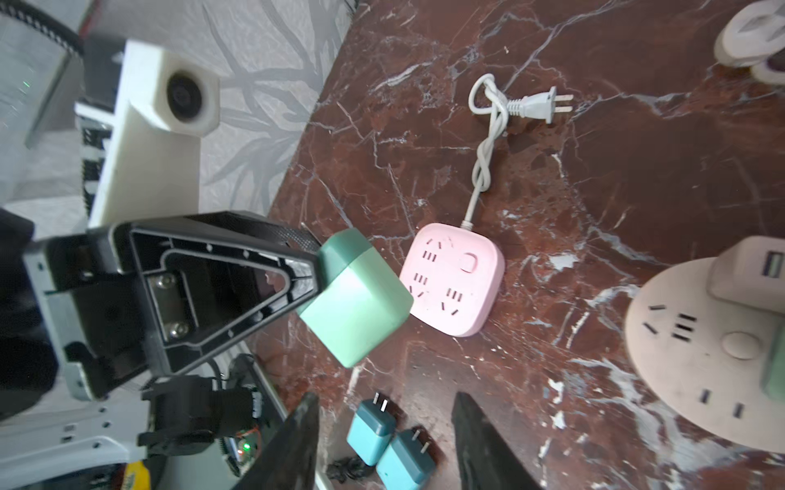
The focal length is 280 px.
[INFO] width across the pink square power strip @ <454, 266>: 3.9 in
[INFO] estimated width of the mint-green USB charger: 1.7 in
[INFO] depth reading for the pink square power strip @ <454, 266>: 11.0 in
